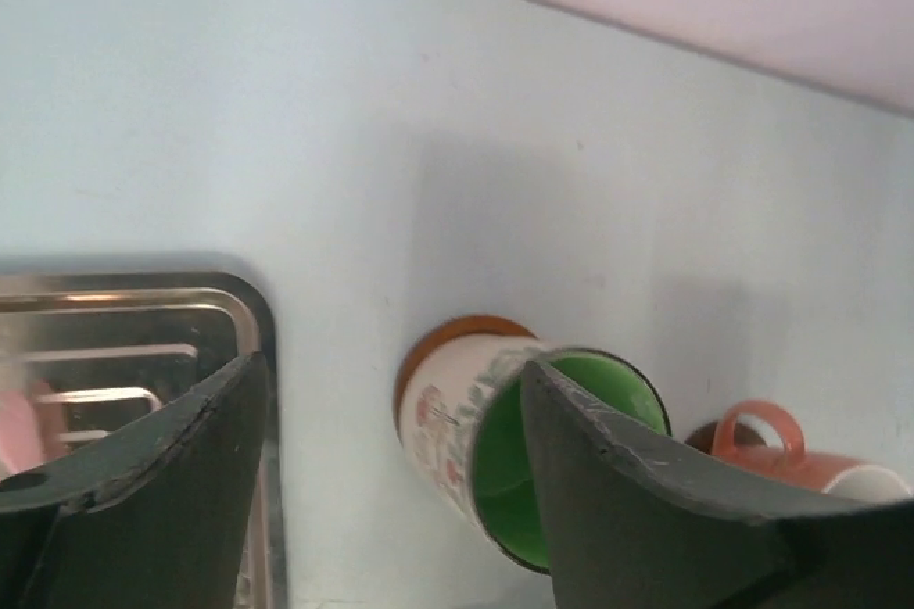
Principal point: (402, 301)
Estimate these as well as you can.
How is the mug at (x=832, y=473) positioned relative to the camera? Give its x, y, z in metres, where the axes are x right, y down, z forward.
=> (0.234, 0.094, 0.321)
